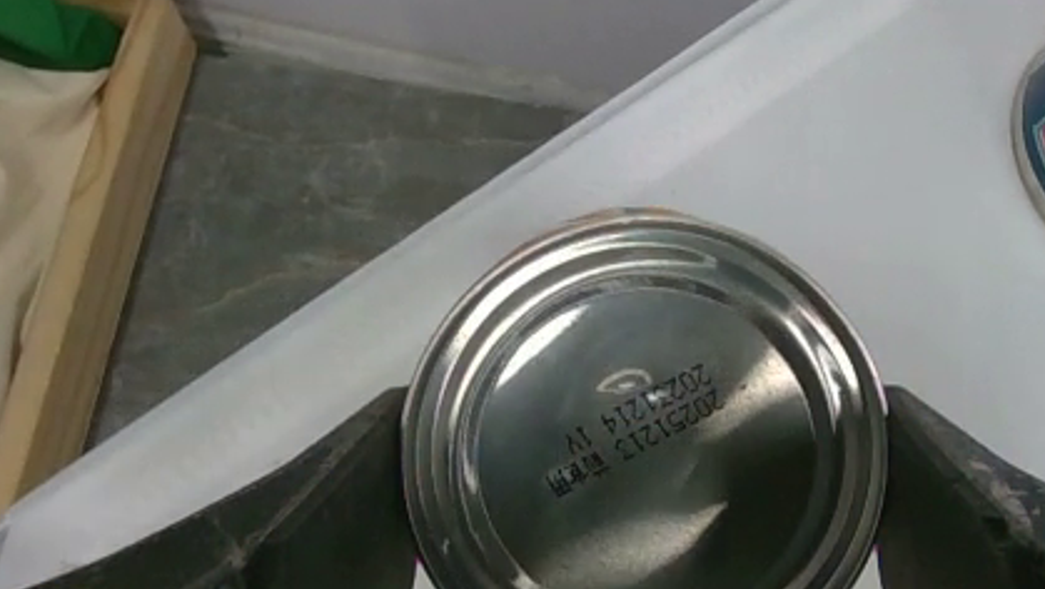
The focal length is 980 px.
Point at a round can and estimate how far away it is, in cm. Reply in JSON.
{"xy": [644, 452], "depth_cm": 12.8}
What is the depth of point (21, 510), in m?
0.19
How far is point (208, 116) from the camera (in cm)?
54.9
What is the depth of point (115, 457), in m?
0.20
